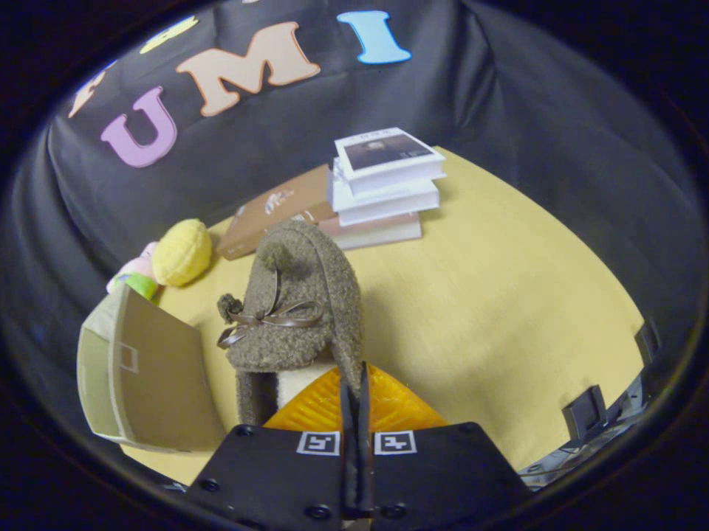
What is the depth value of the spot at (461, 414)? Use centimeters.
Answer: 18.8 cm
What is the depth value of the spot at (176, 243)? Use centimeters.
Answer: 42.7 cm
What is the depth value of the spot at (454, 186)? Use centimeters.
Answer: 46.8 cm
What is the depth value of the spot at (458, 186)? Use centimeters.
Answer: 46.6 cm
What is the depth value of the spot at (201, 240)? Use centimeters.
Answer: 46.1 cm
What is the depth value of the spot at (218, 188)? Use centimeters.
Answer: 70.5 cm
Please tell me the depth of the spot at (484, 292) as seen from the camera. Use centimeters.
Answer: 28.4 cm
